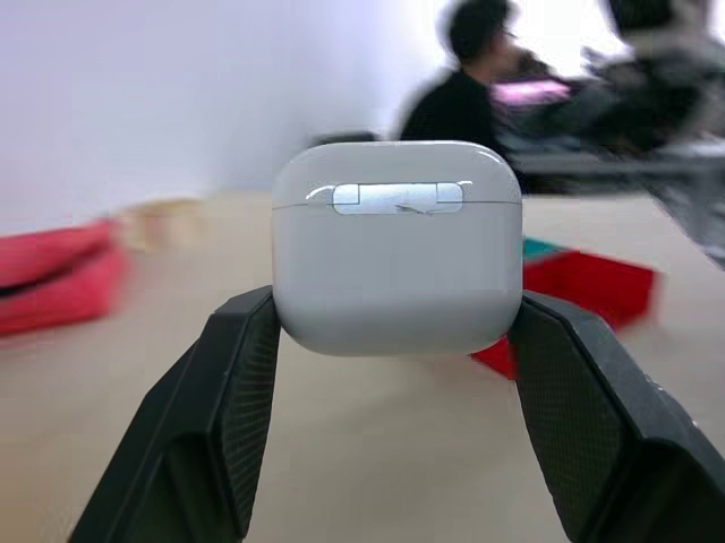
Query: What's the camera depth reading for the white case @ (399, 238)? No need to be exact. Say it as you would aloud.
Result: Nine centimetres.
Query: Any idea how wide the white case @ (399, 238) is? No need to be exact. Say it as you would aloud.
Result: Five centimetres.
